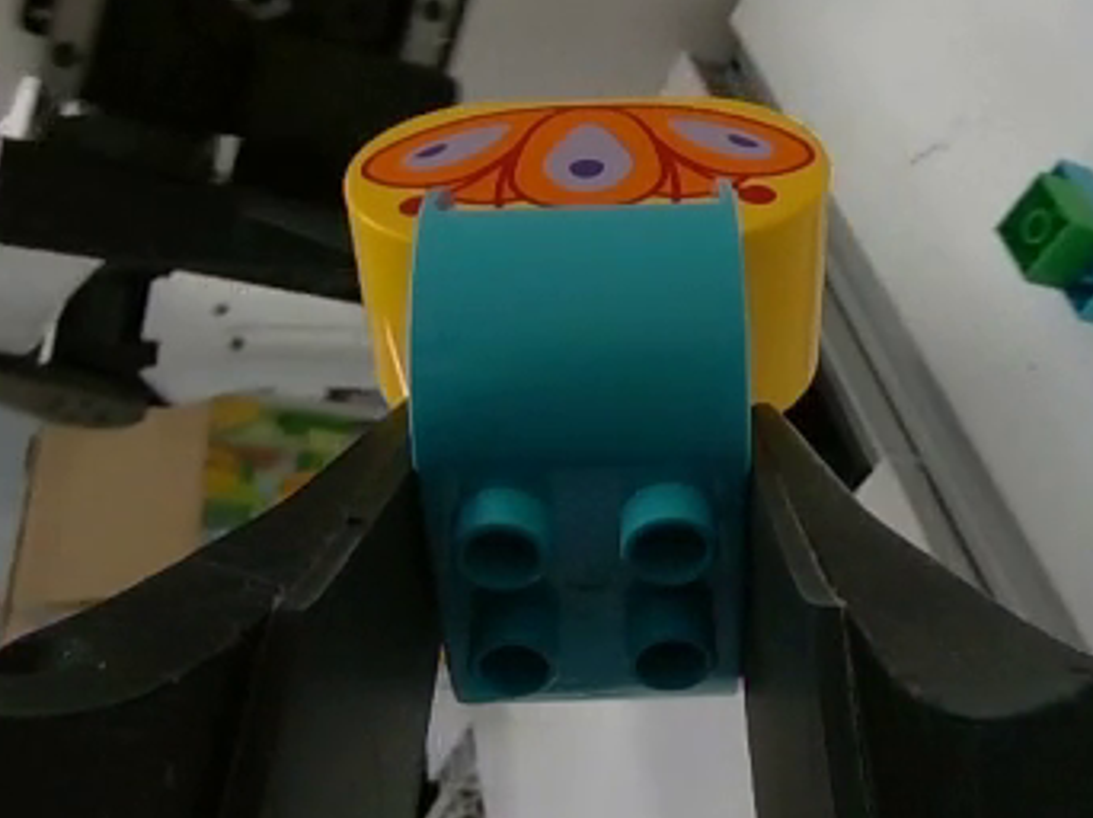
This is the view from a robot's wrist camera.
The green brick at (1053, 234) is roughly 3.7 cm across.
The distance from the camera to the green brick at (1053, 234) is 48.3 cm.
